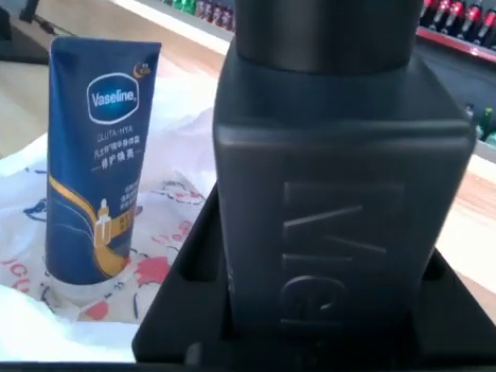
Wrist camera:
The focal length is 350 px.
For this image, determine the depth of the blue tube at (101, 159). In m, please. Looks like 0.22 metres.
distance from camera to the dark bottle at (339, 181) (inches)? Close to 2 inches.
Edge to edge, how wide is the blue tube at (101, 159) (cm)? I'd say 6 centimetres.
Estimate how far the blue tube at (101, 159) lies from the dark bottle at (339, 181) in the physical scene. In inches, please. They're about 8 inches apart.
